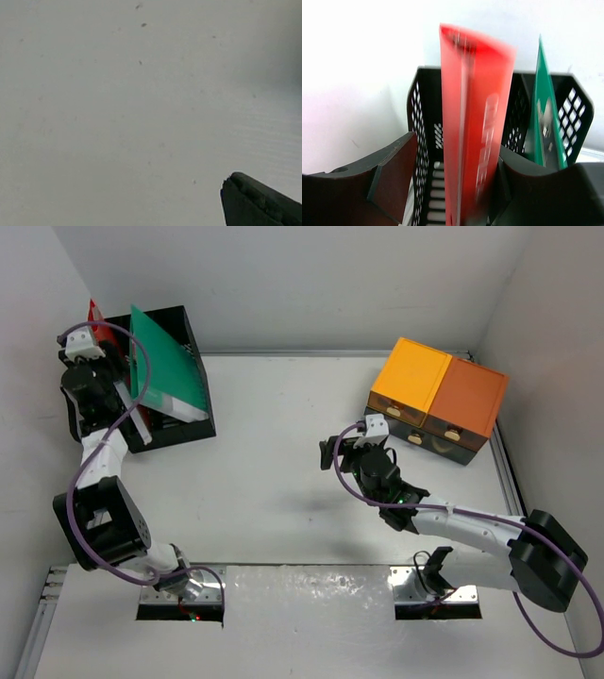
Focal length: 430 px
Between the surface at (133,89) and the white table at (104,16), how far is it? Tell me briefly. Best guess: 9.9 cm.
Work out how far the white table at (104,16) is from the camera's viewpoint. Tell me briefly. 43.8 cm.
Are the camera and the surface at (131,26) separated by more than 70 cm? Return a boolean. false
What's the range from the camera to the surface at (133,89)? Tell me briefly. 38.7 cm from the camera.
Which object has the greater depth, the surface at (232,11) or the surface at (157,125)? Tell me briefly. the surface at (232,11)
